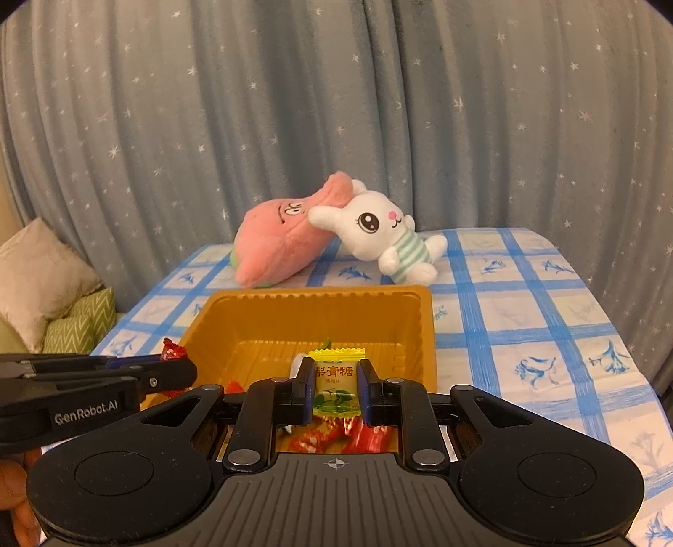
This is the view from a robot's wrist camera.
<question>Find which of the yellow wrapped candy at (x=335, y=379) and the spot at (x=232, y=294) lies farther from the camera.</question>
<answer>The spot at (x=232, y=294)</answer>
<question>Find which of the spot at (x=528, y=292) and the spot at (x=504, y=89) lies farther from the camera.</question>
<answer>The spot at (x=504, y=89)</answer>
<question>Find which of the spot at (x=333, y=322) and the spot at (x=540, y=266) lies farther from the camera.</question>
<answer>The spot at (x=540, y=266)</answer>
